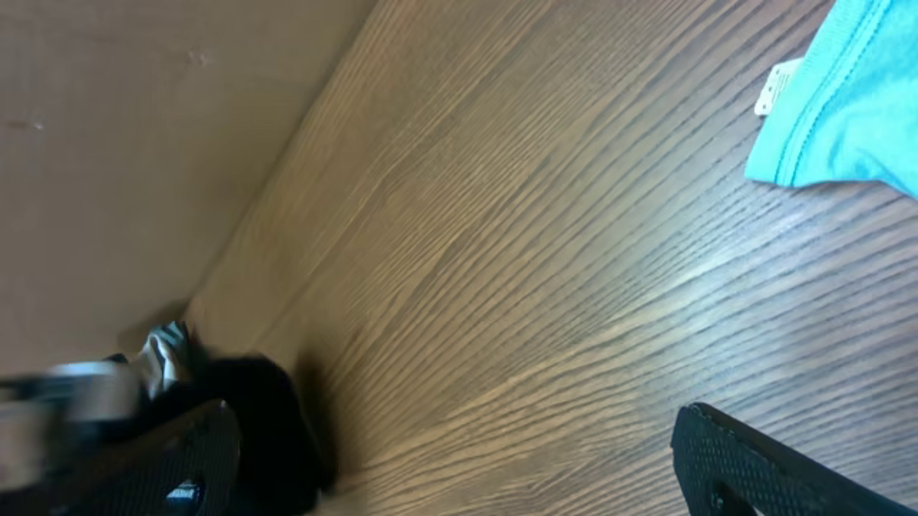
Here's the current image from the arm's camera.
Only counting the approach direction, the blue garment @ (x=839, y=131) is forward of the fingertip plane by 0.134 m.
Measured left/right from the fingertips, the blue garment sits 0.166 m right.
Relative to where the jaws point in the wrist view, the blue garment is 0.037 m up.
